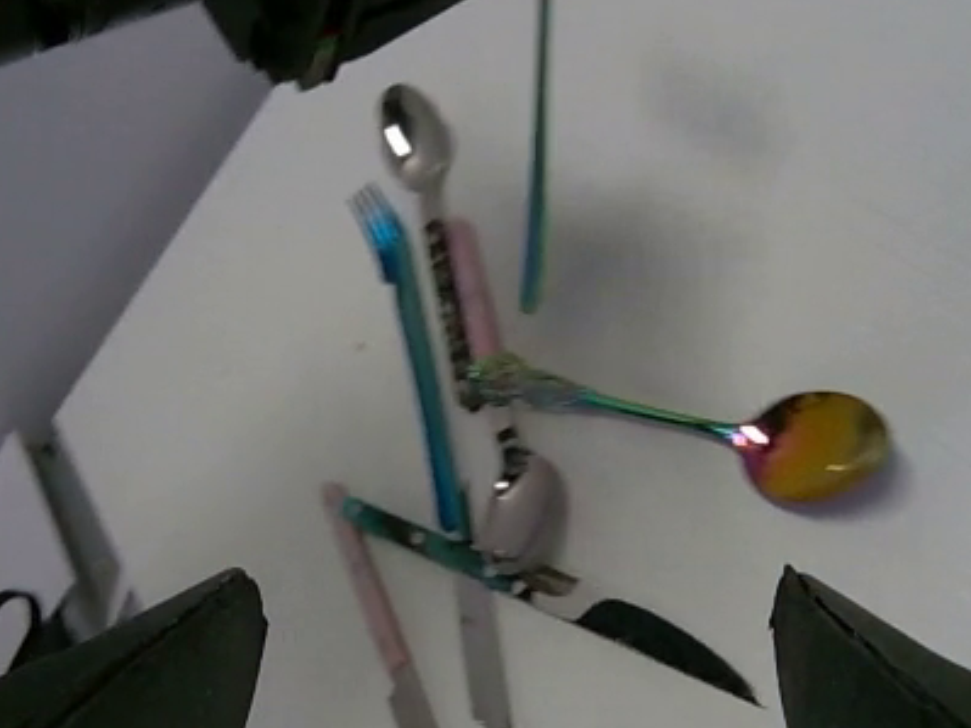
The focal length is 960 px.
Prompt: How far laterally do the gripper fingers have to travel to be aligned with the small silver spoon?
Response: Left by 72 millimetres.

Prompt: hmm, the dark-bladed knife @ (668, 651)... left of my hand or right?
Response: Right.

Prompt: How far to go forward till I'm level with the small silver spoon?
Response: 391 millimetres.

